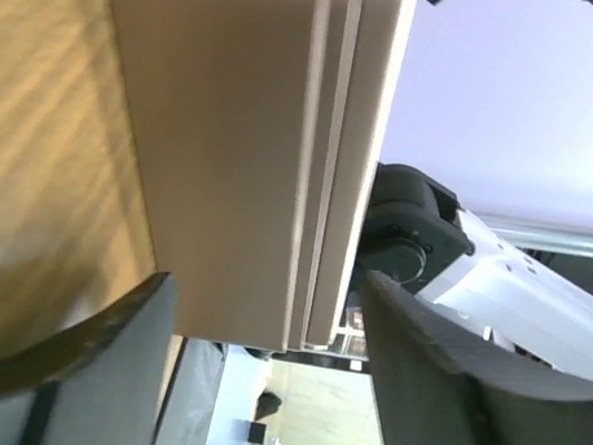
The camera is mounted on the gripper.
### the camera and the spot at pixel <47, 343> less than 5 centimeters apart? Return a boolean.
false

### Farther one, the spot at pixel <565, 180> or the spot at pixel <338, 283>? Tell me briefly.
My answer is the spot at pixel <565, 180>.

### Depth estimate for the spot at pixel <286, 216>, please. In centimetres, please. Tell me briefly.
Its depth is about 16.7 centimeters.

